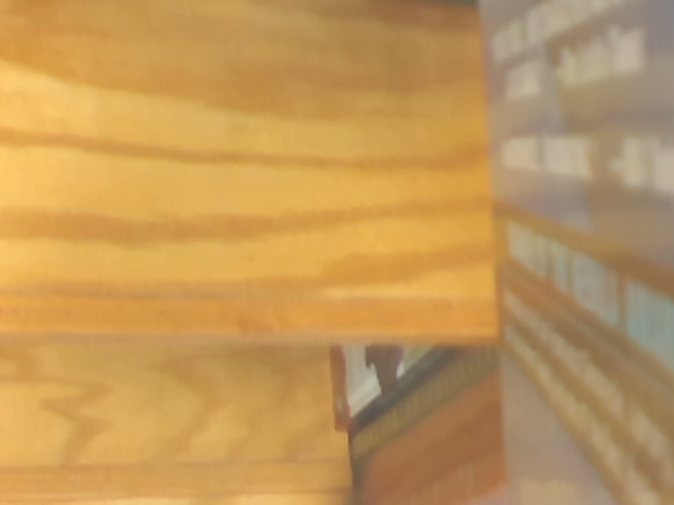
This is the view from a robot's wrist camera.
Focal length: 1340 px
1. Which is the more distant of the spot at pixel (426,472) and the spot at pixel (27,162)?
Between the spot at pixel (426,472) and the spot at pixel (27,162), the greater distance from the camera belongs to the spot at pixel (426,472).
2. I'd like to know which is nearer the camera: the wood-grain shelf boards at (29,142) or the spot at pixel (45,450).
Depth-wise, of the wood-grain shelf boards at (29,142) and the spot at pixel (45,450), the nearer is the wood-grain shelf boards at (29,142).
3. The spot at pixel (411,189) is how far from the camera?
From the lens, the spot at pixel (411,189) is about 61.2 centimeters away.
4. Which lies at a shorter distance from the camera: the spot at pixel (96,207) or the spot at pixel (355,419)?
Of the spot at pixel (96,207) and the spot at pixel (355,419), the camera is closer to the spot at pixel (96,207).
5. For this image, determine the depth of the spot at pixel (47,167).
The camera sees the spot at pixel (47,167) at a depth of 56.2 centimeters.
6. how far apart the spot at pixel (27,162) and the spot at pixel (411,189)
Measured in 3D, the distance from the spot at pixel (27,162) to the spot at pixel (411,189) is 17.2 centimeters.
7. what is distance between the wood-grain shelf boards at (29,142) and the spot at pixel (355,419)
Taking depth into account, the wood-grain shelf boards at (29,142) and the spot at pixel (355,419) are 43.5 centimeters apart.
